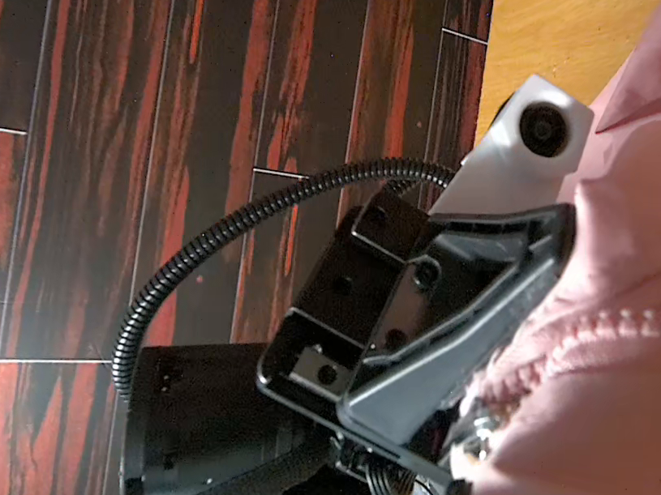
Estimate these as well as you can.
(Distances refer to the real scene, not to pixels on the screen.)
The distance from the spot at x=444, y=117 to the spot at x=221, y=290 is 369mm.
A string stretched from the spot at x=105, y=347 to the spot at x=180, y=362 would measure 529mm.
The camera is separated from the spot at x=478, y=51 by 767mm.
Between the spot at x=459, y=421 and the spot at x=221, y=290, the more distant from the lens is the spot at x=221, y=290.
